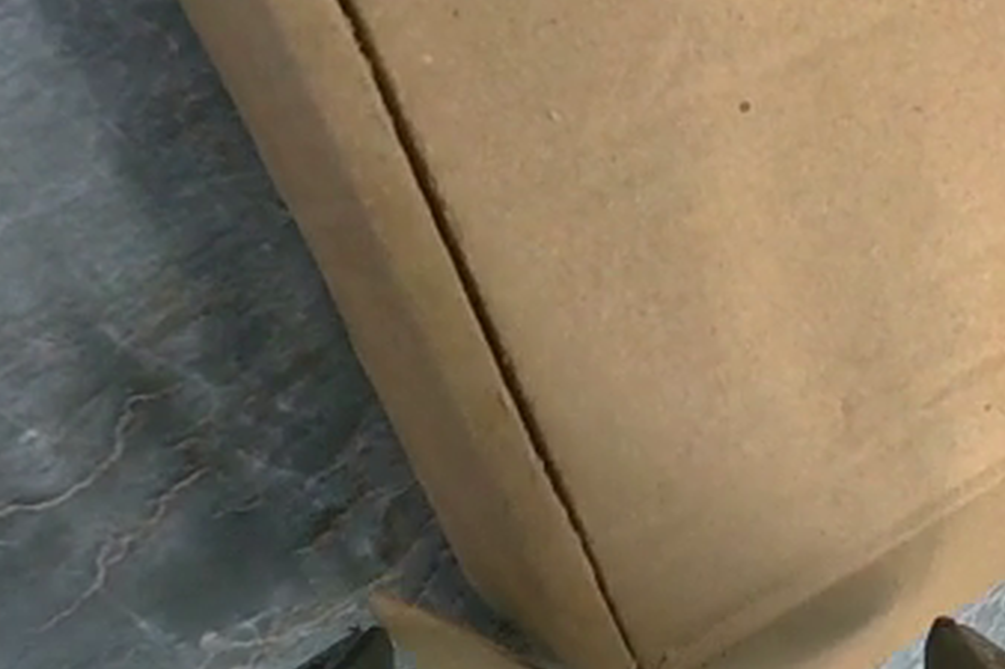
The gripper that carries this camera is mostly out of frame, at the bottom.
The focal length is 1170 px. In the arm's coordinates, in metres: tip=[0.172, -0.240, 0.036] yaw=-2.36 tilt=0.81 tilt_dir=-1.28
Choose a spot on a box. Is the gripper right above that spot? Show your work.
Box: pixel (810, 188)
Going straight down, the gripper lands at: (654, 663)
Error right in the image: about 0.005 m
Error up in the image: about 0.057 m
Image right, in the arm's axes = (cos(yaw), sin(yaw)) = (cos(-2.36), sin(-2.36)) = (-0.710, -0.704)
Image up, in the arm's axes = (-sin(yaw), cos(yaw)) = (0.704, -0.710)
Move = error right * image right + error up * image up = 0.005 * (-0.710, -0.704) + 0.057 * (0.704, -0.710) = (0.037, -0.044) m
Goal = tip + move = (0.172, -0.240) + (0.037, -0.044) = (0.209, -0.284) m
Length of the move = sqrt(0.037^2 + (-0.044)^2) = 0.057 m
Lined up (within 0.02 m)? 0.057 >= 0.02, so no
